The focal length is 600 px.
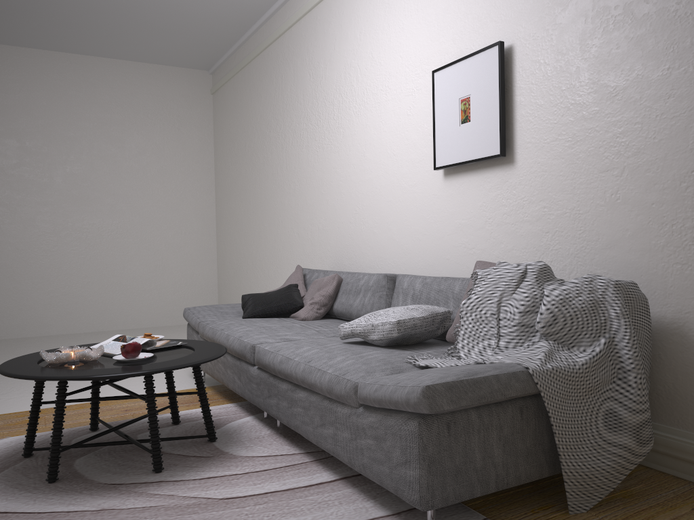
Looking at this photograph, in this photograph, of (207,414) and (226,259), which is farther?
(226,259)

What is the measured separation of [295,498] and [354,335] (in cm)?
82

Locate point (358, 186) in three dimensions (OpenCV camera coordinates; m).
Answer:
(-0.09, -0.55, 4.43)

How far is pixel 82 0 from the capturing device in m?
5.44

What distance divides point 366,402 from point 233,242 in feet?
17.6

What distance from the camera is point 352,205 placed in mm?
4518

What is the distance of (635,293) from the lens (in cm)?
224

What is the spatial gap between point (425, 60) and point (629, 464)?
2560 millimetres

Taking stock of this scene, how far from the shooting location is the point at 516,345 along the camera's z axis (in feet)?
7.39

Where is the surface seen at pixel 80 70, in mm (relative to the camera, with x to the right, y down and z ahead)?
(-3346, -2200, 6925)

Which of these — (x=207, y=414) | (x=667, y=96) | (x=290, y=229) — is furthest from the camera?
(x=290, y=229)

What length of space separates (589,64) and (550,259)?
0.88m

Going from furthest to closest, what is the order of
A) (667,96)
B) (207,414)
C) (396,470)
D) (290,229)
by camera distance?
(290,229), (207,414), (667,96), (396,470)

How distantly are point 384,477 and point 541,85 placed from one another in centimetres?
193

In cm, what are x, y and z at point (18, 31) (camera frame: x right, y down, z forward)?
(-362, -236, 617)

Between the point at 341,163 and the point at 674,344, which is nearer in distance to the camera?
the point at 674,344

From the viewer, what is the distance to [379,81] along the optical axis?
13.5ft

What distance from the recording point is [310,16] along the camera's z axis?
505 centimetres

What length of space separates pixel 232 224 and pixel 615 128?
210 inches

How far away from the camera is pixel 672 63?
7.46ft

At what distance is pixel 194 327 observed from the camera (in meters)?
4.05

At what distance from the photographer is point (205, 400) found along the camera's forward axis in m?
2.78

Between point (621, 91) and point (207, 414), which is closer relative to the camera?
point (621, 91)
